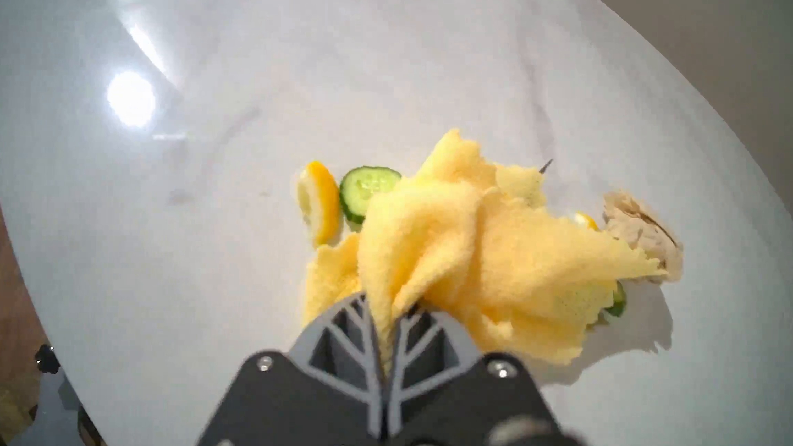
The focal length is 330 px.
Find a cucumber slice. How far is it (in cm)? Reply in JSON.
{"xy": [361, 182], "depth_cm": 13.9}
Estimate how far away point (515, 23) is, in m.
0.32
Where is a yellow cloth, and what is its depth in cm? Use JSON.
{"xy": [465, 239], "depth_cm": 9.9}
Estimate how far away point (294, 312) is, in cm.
11.1
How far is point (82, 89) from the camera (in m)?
0.12
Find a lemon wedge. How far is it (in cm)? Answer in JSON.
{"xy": [315, 189], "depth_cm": 12.8}
